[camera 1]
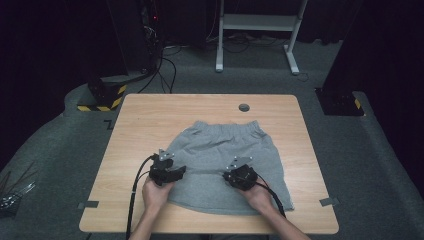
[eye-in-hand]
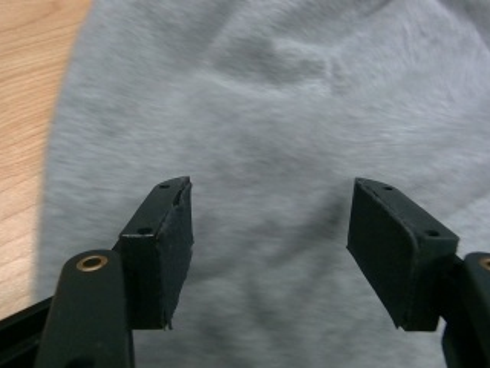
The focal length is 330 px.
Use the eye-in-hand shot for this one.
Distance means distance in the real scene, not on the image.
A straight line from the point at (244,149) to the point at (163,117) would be 1.4 inches long.
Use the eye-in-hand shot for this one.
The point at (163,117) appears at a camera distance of 5.1 inches.
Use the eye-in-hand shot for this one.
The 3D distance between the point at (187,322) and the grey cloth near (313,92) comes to 4.1 inches.
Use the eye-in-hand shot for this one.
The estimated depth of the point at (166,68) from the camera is 5.7 inches.
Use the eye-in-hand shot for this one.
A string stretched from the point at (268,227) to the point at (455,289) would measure 2.0 inches.
